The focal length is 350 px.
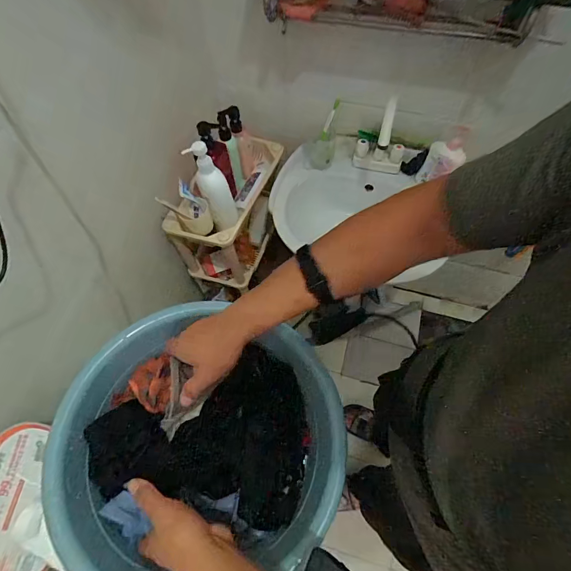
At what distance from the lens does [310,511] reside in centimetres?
45.9

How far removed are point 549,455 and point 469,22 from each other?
2.733 feet

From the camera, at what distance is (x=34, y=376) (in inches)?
28.55

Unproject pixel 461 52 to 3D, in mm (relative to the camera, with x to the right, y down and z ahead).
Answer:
(413, -547, 817)

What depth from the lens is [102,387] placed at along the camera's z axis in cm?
50.6

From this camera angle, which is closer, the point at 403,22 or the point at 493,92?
the point at 403,22

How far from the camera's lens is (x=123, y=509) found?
46.1 centimetres

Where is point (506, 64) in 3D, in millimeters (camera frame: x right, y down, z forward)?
(489, -490, 772)

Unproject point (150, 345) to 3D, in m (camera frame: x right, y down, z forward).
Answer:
(-0.209, 0.093, 0.544)

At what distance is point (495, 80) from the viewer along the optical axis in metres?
0.835

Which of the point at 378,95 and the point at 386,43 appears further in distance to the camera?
the point at 378,95

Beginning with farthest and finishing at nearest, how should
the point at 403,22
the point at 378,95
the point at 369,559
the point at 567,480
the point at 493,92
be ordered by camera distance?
the point at 369,559
the point at 378,95
the point at 493,92
the point at 403,22
the point at 567,480

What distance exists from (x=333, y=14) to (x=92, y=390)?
90.5 centimetres

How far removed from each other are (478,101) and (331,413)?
87.8cm

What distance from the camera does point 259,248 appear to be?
1.208m

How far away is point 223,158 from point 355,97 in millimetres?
421

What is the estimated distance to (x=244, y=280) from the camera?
3.677 feet

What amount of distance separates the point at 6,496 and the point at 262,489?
0.426 metres

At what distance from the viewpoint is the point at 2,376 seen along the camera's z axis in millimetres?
676

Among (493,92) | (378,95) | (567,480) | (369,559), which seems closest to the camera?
(567,480)

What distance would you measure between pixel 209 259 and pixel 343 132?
1.934 feet

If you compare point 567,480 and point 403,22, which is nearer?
point 567,480

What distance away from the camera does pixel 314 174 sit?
1.080 meters
